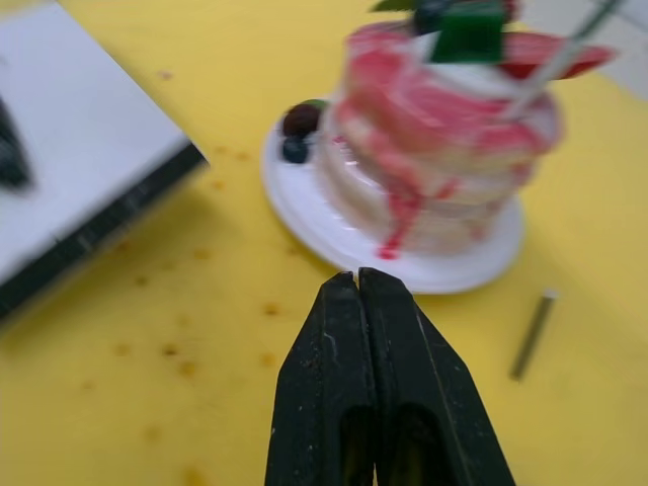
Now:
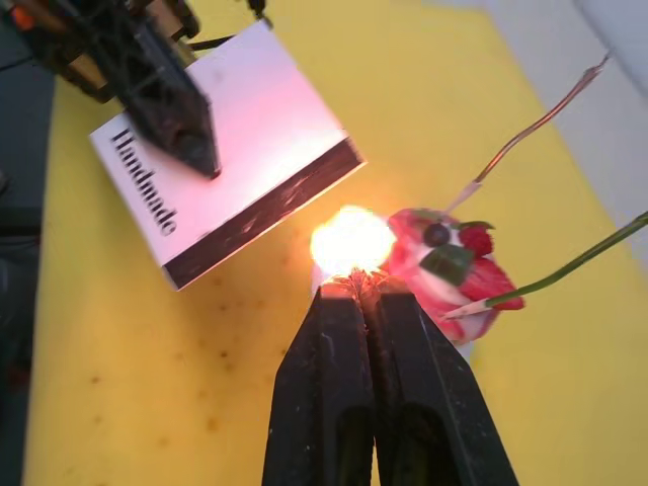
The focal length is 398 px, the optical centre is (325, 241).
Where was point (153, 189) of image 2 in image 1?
out of view
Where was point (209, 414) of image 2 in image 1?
[207, 472]
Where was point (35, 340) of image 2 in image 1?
out of view
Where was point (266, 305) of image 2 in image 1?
[229, 270]
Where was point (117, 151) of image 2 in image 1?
out of view
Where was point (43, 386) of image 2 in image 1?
out of view
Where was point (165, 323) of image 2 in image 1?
[70, 360]
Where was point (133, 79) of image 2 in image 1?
out of view
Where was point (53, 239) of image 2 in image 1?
out of view
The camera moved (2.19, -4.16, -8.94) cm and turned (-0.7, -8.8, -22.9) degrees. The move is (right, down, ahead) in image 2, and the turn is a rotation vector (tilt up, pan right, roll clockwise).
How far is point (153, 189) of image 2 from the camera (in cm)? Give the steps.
Same point in image 1: out of view, so can't triangulate
Estimated depth ≈ 14.1 cm
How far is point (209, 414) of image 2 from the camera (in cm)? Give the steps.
Same point in image 1: (207, 472)
Lens distortion: small
Corrected for the turn = (207, 472) rotated by (0.7, 8.8, 22.9) degrees = (196, 406)
Shift in x = 196 − 209 = -13 px
Pixels from centre = 196 − 325 = -129 px
Depth = (focal length × move right − pixels from centre × move ahead) ÷ shift = (398 × 2.19 − (-129) × (-8.94)) ÷ (-13) = (871.62 − 1153.26) ÷ (-13) = -281.64 ÷ (-13) = 21.7 cm
